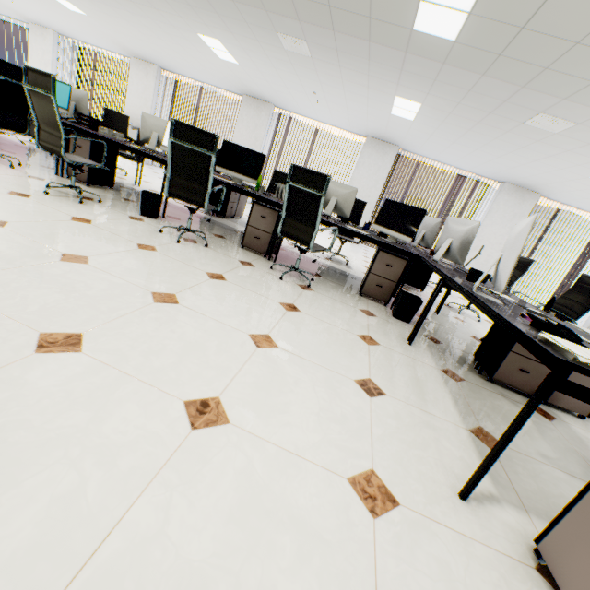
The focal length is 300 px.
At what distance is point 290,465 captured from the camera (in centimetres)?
116

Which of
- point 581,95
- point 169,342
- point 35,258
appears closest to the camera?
point 169,342

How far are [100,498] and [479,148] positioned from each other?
7.99 metres

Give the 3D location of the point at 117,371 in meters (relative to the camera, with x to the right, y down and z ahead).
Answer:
(-0.78, 0.34, 1.30)

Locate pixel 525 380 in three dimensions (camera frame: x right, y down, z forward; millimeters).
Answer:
(1978, 733, 2537)

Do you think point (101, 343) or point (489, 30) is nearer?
point (101, 343)

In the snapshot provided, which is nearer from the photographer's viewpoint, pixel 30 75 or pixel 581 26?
pixel 581 26

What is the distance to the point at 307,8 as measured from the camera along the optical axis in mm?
3666

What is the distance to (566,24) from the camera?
101 inches

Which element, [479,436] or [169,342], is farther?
[479,436]

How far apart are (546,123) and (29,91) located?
6.47 m

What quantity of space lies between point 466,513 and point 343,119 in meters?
8.62

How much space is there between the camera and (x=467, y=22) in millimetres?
2945

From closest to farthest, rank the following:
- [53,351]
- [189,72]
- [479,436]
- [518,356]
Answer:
[53,351]
[479,436]
[518,356]
[189,72]

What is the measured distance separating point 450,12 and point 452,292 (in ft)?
17.3

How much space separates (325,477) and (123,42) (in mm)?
11561

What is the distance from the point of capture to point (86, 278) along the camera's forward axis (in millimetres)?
1930

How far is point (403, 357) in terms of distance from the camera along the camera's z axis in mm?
2496

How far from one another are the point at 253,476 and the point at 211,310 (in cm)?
127

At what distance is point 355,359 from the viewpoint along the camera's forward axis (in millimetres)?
2170

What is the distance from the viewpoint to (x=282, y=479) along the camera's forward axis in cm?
109

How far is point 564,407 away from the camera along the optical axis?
8.29ft

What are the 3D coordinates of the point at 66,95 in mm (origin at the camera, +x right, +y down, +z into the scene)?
(-3616, -3163, 4676)
